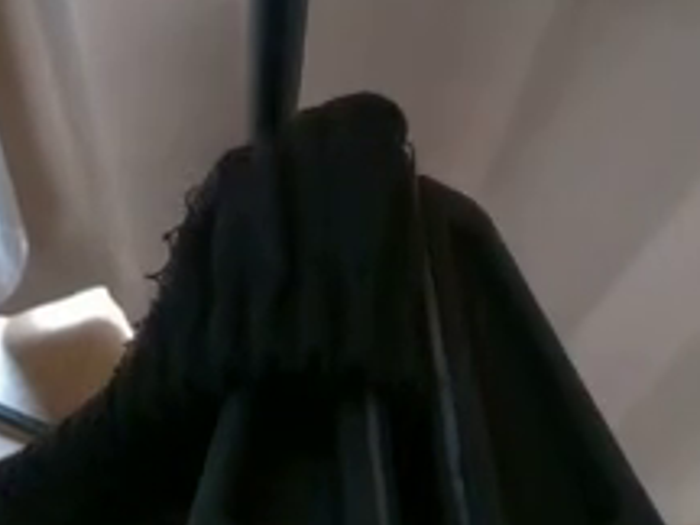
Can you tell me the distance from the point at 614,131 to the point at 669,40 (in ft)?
0.310

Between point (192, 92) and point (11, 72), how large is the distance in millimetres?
141

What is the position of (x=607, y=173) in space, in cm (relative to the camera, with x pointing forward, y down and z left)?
(72.7, -6.1, -17.5)

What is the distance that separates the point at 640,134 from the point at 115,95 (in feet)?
1.262

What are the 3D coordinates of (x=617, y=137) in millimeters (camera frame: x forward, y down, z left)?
(690, -81, -173)

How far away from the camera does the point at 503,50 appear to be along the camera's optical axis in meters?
0.706

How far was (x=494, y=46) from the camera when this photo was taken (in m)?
0.698

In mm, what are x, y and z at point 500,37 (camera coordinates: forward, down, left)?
(692, -148, -98)

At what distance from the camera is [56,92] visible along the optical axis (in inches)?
31.22

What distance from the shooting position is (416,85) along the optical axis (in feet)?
2.390

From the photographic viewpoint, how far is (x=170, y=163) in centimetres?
91.0

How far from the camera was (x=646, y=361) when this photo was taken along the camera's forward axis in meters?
0.920

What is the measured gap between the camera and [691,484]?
1117 millimetres

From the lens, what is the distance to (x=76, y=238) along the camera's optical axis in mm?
1027

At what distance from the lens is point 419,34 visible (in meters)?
0.666
